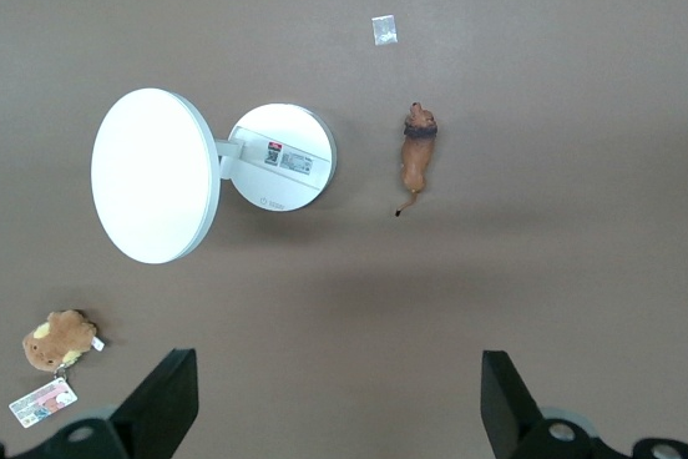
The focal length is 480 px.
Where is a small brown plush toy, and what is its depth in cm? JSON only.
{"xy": [59, 341], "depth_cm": 57.7}
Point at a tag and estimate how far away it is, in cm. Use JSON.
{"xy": [50, 398], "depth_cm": 61.9}
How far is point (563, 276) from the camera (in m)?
0.55
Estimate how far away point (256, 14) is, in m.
0.54
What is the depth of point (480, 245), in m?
0.56
